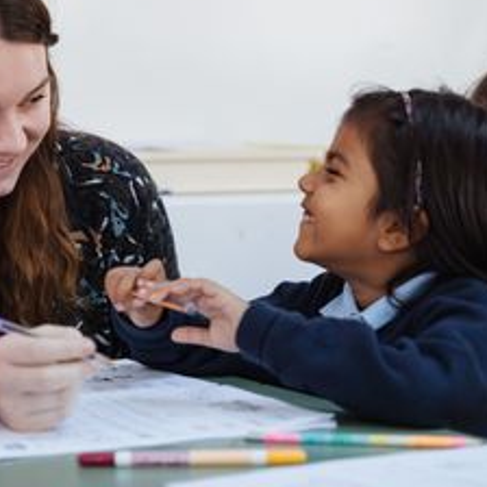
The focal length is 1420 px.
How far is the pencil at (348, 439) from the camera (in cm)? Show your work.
Edge pixels: (252, 436), (477, 442)
True size across the line of sight ≈ 18.3 cm
Size in the image = √((477 - 252)² + (442 - 436)²) = 225 px
Depth = focal length × true size / size in the image = 1420 × 18.3 / 225 = 115.5 cm
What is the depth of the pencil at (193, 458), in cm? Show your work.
Edge pixels: (77, 456), (309, 456)
True size across the line of sight ≈ 17.8 cm
Size in the image = 309 - 77 = 232 px
Depth = focal length × true size / size in the image = 1420 × 17.8 / 232 = 108.9 cm
